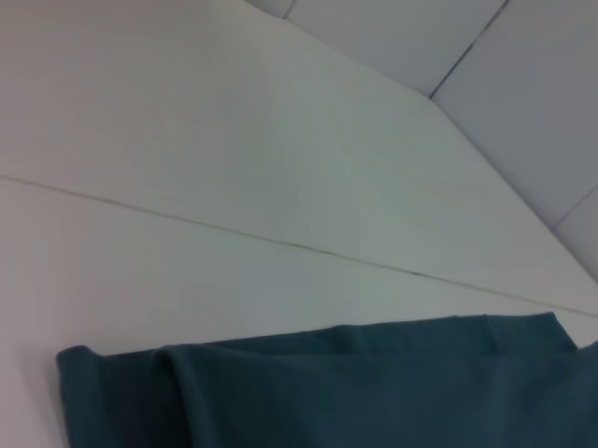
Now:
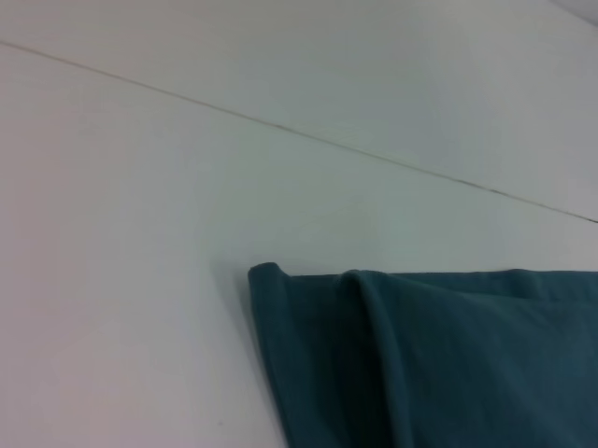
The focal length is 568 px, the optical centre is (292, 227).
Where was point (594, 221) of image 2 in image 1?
[417, 273]
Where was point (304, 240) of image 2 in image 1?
[126, 316]
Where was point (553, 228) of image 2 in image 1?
[378, 282]
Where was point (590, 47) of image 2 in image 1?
[420, 113]
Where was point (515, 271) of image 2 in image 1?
[340, 327]
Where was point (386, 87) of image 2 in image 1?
[223, 157]
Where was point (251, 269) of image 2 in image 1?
[59, 354]
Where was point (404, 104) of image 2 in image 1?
[240, 172]
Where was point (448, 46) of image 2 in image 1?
[287, 116]
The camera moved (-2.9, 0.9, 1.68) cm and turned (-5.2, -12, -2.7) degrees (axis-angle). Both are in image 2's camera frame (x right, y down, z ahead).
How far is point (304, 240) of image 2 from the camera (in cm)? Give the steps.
In image 1: (126, 316)
Lens distortion: small
Corrected for the turn = (126, 316) rotated by (5.2, 12, 2.7) degrees = (248, 256)
Disparity in x = 248 - 304 = -56 px
Pixels from centre = 248 - 292 = -44 px
Depth = (focal length × move right - pixels from centre × move ahead) / disparity = (568 × (-2.9) - (-44) × 1.68) / (-56) = (-1647.2 - (-73.92)) / (-56) = -1573.28 / (-56) = 28.1 cm
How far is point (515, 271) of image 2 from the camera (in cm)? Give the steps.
In image 1: (340, 327)
Lens distortion: small
Corrected for the turn = (340, 327) rotated by (5.2, 12, 2.7) degrees = (459, 282)
Disparity in x = 459 - 515 = -56 px
Pixels from centre = 459 - 292 = 167 px
Depth = (focal length × move right - pixels from centre × move ahead) / disparity = (568 × (-2.9) - 167 × 1.68) / (-56) = (-1647.2 - 280.56) / (-56) = -1927.76 / (-56) = 34.4 cm
